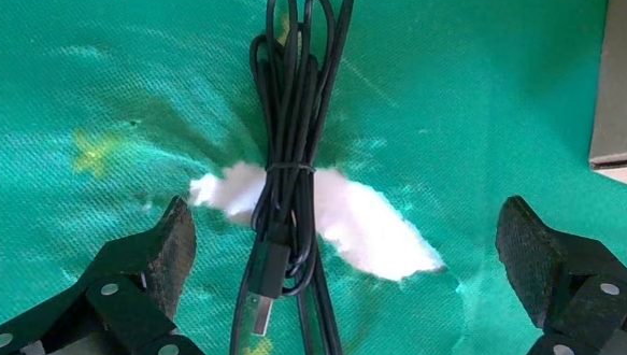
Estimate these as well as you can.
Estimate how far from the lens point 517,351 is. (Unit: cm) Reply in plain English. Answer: Along the camera's viewing axis, point 517,351 is 21.1cm out.
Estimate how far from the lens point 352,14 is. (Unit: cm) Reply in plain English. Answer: Along the camera's viewing axis, point 352,14 is 19.5cm out.
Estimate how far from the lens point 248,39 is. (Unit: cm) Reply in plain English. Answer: Along the camera's viewing axis, point 248,39 is 18.1cm out.
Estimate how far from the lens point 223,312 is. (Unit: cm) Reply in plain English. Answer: Along the camera's viewing axis, point 223,312 is 17.0cm out.
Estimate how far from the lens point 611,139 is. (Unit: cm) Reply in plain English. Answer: Along the camera's viewing axis, point 611,139 is 22.3cm out.
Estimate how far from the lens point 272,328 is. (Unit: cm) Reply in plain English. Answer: Along the camera's viewing axis, point 272,328 is 17.6cm out.
